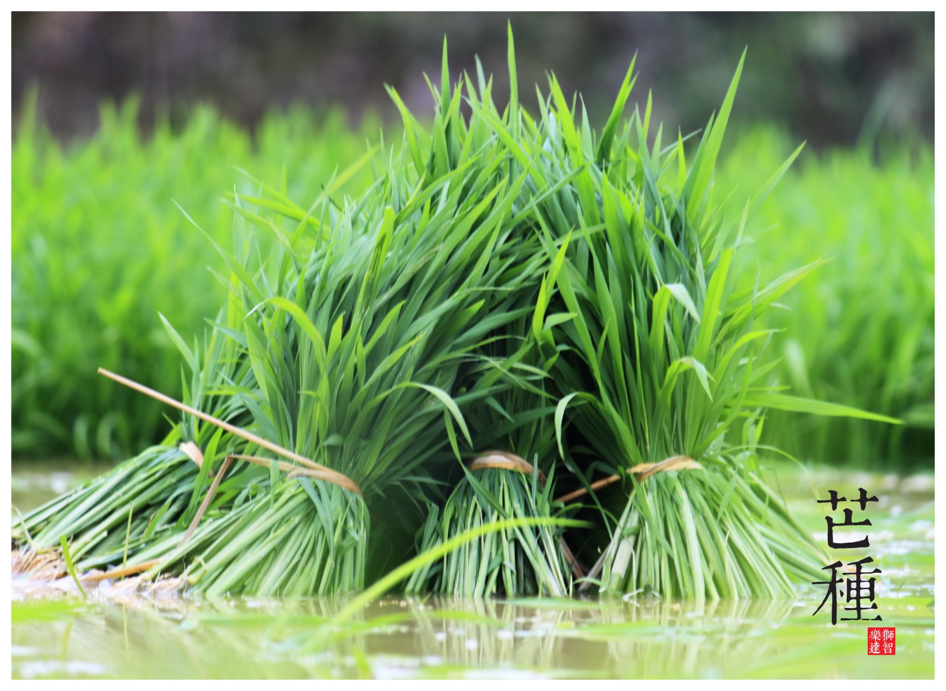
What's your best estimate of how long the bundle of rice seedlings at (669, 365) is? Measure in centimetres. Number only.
34.0
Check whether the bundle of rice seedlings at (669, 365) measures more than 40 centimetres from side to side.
No
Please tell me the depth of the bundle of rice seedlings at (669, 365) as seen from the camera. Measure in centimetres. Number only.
95.5
